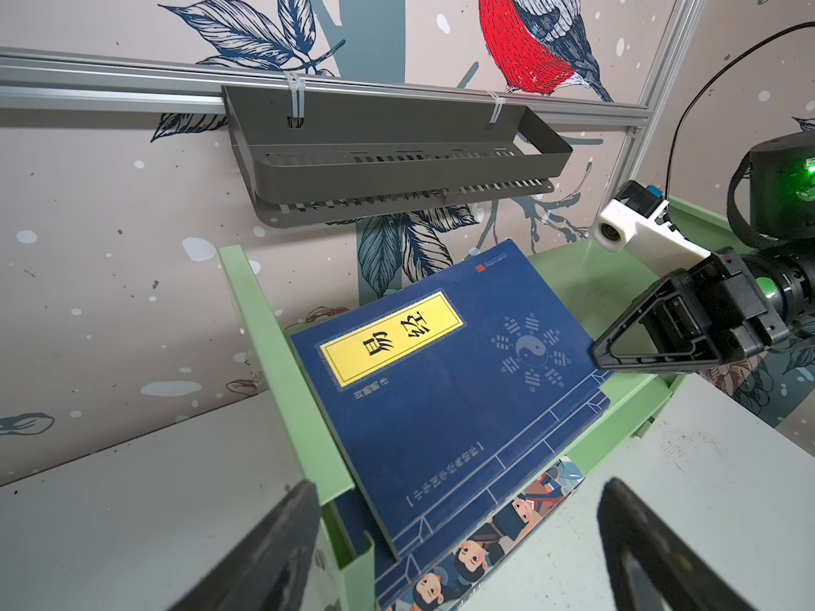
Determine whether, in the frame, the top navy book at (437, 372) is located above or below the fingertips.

The top navy book at (437, 372) appears above the fingertips in the frame.

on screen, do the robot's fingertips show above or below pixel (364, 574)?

In the photo, the robot's fingertips are above pixel (364, 574).

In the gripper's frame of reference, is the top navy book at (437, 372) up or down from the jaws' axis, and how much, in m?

Move 0.053 m down.

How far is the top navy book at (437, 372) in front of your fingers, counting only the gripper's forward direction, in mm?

Still 118 mm.

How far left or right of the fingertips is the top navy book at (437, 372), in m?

0.011 m to the left, roughly.

